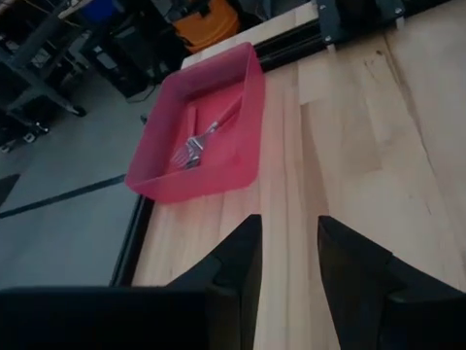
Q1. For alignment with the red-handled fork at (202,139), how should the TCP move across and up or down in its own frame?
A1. left 12.0 centimeters, down 6.0 centimeters

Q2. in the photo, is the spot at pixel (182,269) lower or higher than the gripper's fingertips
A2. lower

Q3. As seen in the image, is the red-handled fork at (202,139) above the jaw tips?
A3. yes

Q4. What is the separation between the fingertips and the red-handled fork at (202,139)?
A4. 42.7 centimeters

